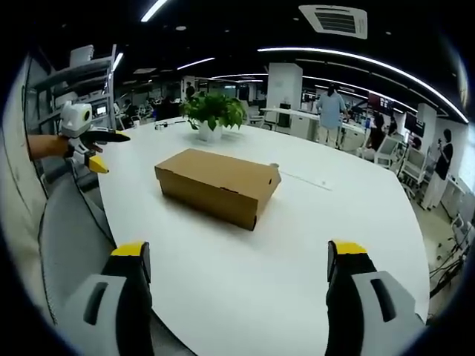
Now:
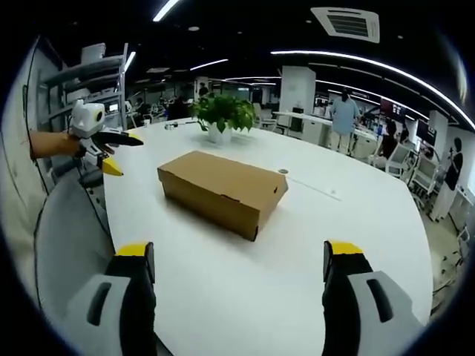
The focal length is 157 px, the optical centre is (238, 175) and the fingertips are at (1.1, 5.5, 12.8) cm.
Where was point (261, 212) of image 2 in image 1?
[259, 202]
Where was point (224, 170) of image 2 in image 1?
[220, 165]
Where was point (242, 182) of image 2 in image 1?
[238, 175]
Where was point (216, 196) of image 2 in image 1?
[215, 189]
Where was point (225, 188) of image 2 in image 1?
[223, 181]
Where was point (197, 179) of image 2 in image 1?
[195, 175]
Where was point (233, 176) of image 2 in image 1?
[229, 170]
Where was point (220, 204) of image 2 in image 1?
[218, 197]
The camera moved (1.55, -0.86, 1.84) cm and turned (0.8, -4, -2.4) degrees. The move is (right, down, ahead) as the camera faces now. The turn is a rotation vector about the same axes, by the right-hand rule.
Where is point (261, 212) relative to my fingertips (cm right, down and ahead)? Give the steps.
Match in image 1: (259, 202)
Lens distortion: small
Without the rotation = (259, 202) rotated by (-0.8, 4, 2.4) degrees = (269, 206)
Shift in x = 269 - 261 = 8 px, too small to triangulate
Depth ≈ 26.6 cm
Right of the camera ≈ 4.1 cm
Down from the camera ≈ 6.5 cm
Offset = (right, down, depth) - fingertips = (4.1, 6.5, 26.6) - (1.1, 5.5, 12.8) = (3.0, 1.0, 13.8) cm
Is that point where the fingertips would close? no
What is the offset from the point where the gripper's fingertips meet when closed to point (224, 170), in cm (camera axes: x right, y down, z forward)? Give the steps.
Match in image 1: (220, 165)
Lens distortion: small
Without the rotation = (220, 165) rotated by (-0.8, 4, 2.4) degrees = (231, 167)
Shift in x = 231 - 224 = 7 px, too small to triangulate
Depth ≈ 38.2 cm
Right of the camera = (x - centre x) · depth / focal length = (224 - 238) · 38.2 / 157 = -3.4 cm
Down from the camera = (y - centre y) · depth / focal length = (170 - 175) · 38.2 / 157 = -1.2 cm
Offset = (right, down, depth) - fingertips = (-3.4, -1.2, 38.2) - (1.1, 5.5, 12.8) = (-4.5, -6.7, 25.4) cm
Is that point where the fingertips would close? no
